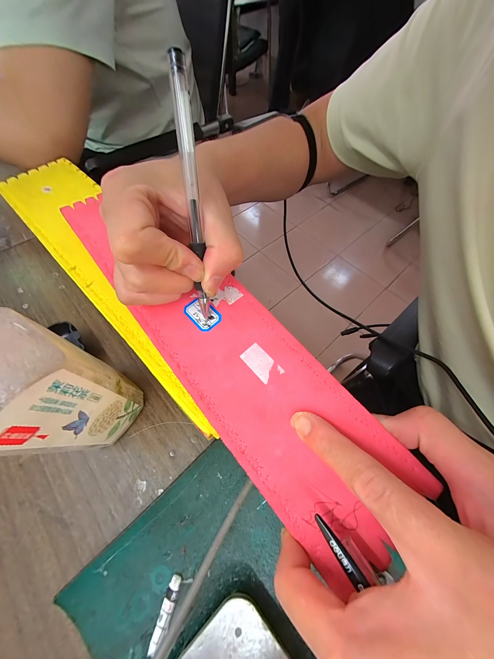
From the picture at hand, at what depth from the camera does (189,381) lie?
15.0cm

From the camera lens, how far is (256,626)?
0.141 metres

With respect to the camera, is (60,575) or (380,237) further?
(380,237)

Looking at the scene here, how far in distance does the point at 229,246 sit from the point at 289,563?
0.165 meters

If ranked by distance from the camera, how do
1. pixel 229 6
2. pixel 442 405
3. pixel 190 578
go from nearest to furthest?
1. pixel 190 578
2. pixel 442 405
3. pixel 229 6

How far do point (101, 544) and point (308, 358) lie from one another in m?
0.212

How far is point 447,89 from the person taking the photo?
0.624 feet

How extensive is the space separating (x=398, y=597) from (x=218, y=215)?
0.196m

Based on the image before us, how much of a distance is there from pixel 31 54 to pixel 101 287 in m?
0.309

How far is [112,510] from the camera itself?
7.22 inches

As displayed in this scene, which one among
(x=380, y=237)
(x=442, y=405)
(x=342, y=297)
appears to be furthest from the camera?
(x=380, y=237)

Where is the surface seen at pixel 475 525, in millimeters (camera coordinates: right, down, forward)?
(97, 83, 96)

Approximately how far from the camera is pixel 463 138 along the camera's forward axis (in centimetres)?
18.7

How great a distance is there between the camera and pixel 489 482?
0.342 ft

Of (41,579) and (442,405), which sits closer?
(41,579)

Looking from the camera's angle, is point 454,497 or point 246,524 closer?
point 454,497

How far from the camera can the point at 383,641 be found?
7.8cm

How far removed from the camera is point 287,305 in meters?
1.082

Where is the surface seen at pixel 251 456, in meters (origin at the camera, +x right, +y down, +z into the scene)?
(0.002, 0.075, 0.134)

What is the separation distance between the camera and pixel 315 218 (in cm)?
133.5

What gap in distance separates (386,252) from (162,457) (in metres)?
1.450

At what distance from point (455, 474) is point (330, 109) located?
361mm

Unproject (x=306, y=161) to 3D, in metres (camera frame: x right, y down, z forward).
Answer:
(0.074, -0.208, 0.281)
